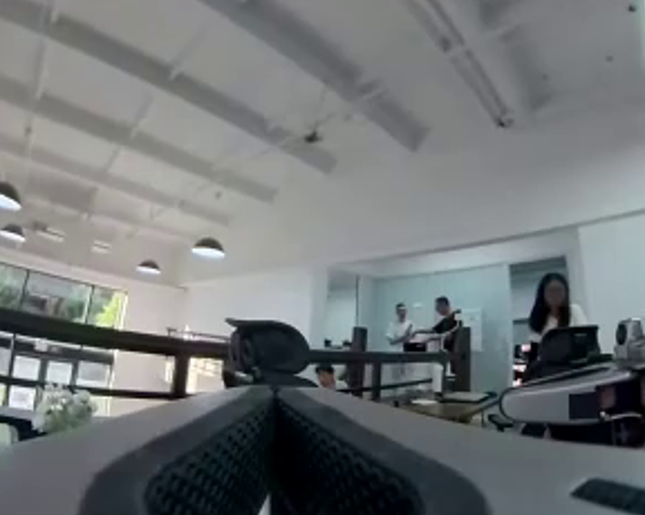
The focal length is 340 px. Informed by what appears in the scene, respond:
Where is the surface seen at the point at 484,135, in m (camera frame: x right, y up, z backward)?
(1.984, 1.415, -3.776)

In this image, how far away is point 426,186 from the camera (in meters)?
4.19

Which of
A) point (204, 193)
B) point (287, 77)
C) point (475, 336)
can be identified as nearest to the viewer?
point (287, 77)

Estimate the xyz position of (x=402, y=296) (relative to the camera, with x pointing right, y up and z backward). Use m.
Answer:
(1.385, -0.689, -5.914)

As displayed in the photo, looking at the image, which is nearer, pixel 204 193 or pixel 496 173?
pixel 496 173

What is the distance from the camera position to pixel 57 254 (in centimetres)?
534.7

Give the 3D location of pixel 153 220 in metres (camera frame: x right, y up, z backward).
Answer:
(-3.439, 0.716, -6.302)

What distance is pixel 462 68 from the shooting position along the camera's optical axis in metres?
2.69

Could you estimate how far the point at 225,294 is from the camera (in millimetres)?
6305

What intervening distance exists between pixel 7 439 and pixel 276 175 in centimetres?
528.6

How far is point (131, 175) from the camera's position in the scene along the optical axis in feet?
16.96

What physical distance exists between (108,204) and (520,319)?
7.47 m

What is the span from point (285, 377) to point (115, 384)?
6950 mm

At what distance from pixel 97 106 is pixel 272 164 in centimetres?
271.4

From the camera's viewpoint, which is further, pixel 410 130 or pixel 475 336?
pixel 475 336

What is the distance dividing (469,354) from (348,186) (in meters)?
2.83

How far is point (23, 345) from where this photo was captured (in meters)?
5.25

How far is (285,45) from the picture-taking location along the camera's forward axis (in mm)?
2716

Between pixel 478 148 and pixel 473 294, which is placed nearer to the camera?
pixel 478 148

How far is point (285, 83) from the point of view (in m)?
3.48

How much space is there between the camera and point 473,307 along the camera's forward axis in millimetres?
5258

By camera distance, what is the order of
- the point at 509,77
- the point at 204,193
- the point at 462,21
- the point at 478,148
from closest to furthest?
the point at 462,21 → the point at 509,77 → the point at 478,148 → the point at 204,193

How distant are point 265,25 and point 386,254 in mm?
3009
